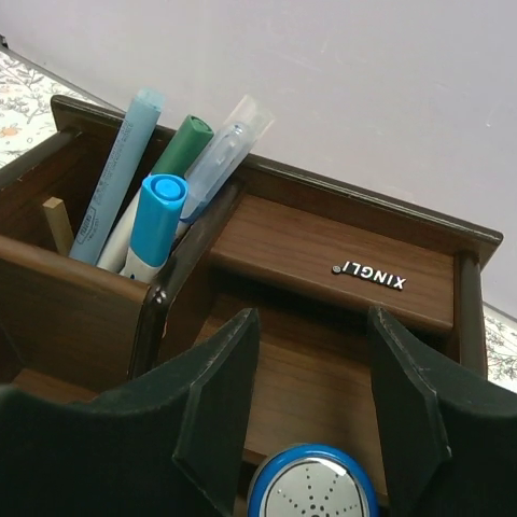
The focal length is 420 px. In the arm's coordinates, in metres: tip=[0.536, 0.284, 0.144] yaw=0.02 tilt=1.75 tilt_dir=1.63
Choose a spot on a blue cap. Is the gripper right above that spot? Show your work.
Blue cap: at (163, 191)
Where the gripper would land: (312, 317)
Offset right in the picture ≈ -0.050 m
Offset up in the picture ≈ 0.000 m
Picture right, in the arm's axes = (cos(yaw), sin(yaw)) = (cos(0.02), sin(0.02)) = (1.000, 0.020)
Picture up, in the arm's axes = (-sin(yaw), cos(yaw)) = (-0.020, 1.000)
Move = offset right × picture right + offset up × picture up = -0.050 × (1.000, 0.020) + 0.000 × (-0.020, 1.000) = (-0.050, -0.001) m
Target = tip + move = (0.536, 0.284) + (-0.050, -0.001) = (0.486, 0.283) m
Distance to move = √((-0.050)² + (-0.001)²) = 0.050 m
Lined up (within 0.02 m)? 0.050 ≥ 0.02, so no
